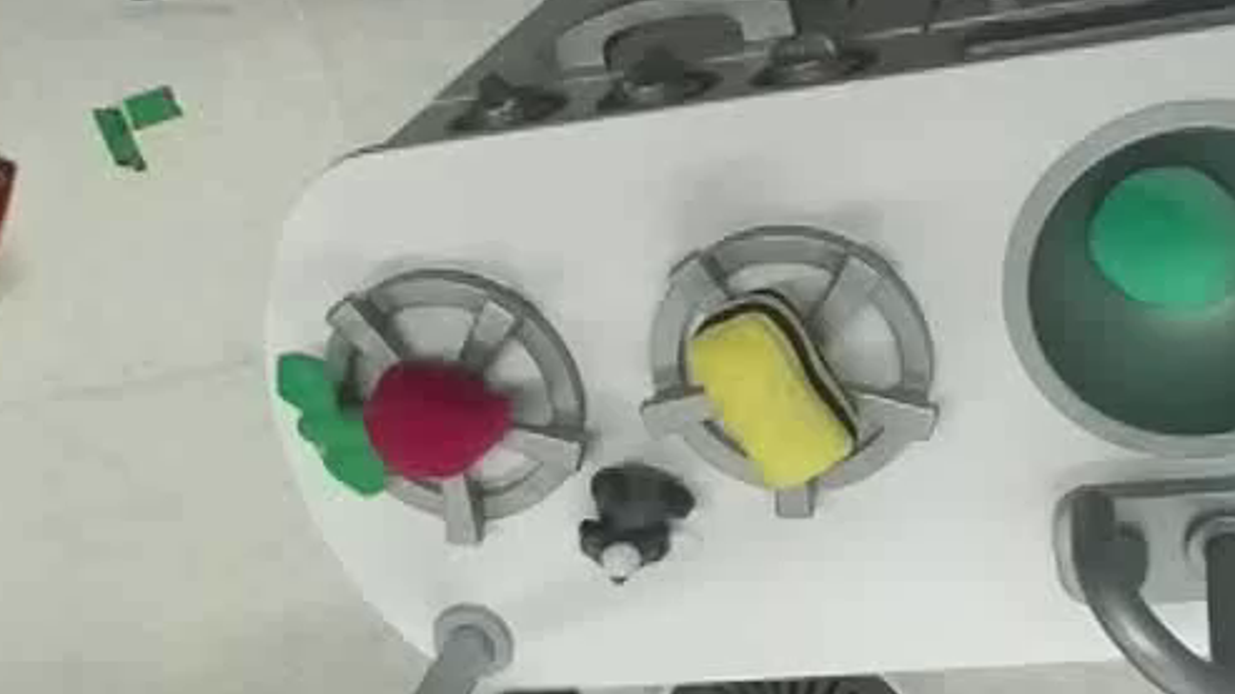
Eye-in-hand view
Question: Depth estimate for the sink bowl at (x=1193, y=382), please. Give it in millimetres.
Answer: 828

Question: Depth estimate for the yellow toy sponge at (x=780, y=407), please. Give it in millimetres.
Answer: 802

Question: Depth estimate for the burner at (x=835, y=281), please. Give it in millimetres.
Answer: 829

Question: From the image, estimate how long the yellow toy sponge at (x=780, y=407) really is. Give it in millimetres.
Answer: 85

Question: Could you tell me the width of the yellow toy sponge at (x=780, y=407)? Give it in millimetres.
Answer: 54

